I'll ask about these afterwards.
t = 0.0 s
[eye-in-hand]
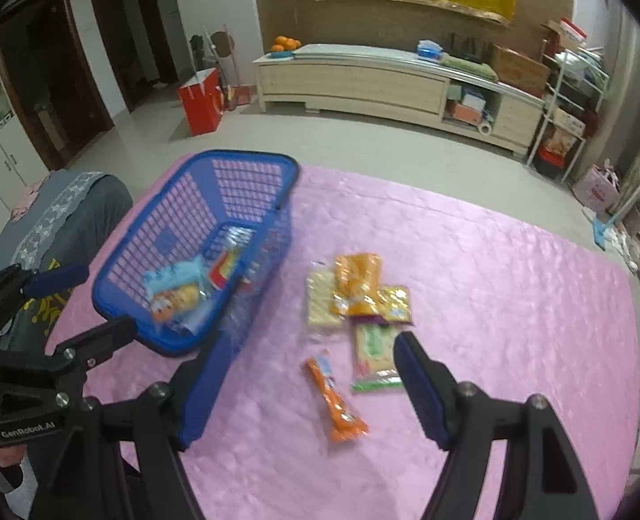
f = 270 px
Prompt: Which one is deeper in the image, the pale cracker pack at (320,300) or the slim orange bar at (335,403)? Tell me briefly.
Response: The pale cracker pack.

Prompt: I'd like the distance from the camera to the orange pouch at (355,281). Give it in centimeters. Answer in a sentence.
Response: That's 34.4 cm.

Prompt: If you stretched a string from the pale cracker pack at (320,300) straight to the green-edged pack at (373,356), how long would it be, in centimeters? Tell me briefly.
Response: ~9.7 cm

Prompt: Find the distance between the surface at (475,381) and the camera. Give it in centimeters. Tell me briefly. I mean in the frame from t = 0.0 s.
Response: Depth: 27.8 cm.

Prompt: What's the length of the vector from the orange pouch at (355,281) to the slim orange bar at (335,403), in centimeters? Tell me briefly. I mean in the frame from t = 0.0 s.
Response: Somewhere around 15.3 cm.

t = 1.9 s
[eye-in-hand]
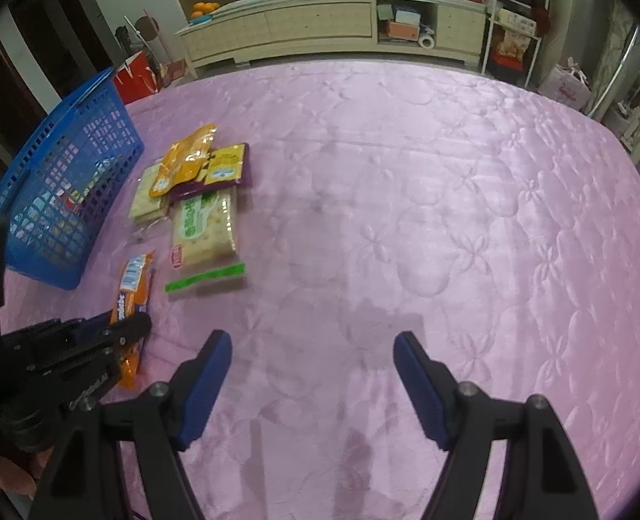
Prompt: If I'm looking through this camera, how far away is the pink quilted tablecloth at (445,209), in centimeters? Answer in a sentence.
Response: That's 19.4 cm.

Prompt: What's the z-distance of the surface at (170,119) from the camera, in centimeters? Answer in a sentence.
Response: That's 31.5 cm.

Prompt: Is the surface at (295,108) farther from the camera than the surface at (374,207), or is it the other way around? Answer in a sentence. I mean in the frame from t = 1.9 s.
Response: My answer is the surface at (295,108).

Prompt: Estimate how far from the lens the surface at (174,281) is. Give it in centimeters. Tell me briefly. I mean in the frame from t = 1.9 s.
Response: Close to 18.5 cm.

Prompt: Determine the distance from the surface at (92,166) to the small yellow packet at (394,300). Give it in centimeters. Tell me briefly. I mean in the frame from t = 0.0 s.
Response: Estimated: 250.1 cm.

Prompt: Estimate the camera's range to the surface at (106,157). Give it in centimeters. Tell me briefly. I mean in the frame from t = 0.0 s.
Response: Looks like 161.8 cm.

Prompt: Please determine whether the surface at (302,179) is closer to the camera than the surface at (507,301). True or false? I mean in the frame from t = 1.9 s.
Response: False.

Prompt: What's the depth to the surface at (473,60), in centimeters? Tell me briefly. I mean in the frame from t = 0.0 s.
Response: Approximately 107.2 cm.

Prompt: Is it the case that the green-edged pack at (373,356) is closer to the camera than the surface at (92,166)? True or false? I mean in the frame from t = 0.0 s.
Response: True.

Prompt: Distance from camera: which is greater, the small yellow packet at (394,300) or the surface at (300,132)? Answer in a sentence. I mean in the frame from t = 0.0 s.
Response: The surface at (300,132) is further.

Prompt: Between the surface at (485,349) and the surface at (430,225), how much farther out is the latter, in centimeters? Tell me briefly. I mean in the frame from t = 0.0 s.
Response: Roughly 12.2 cm.

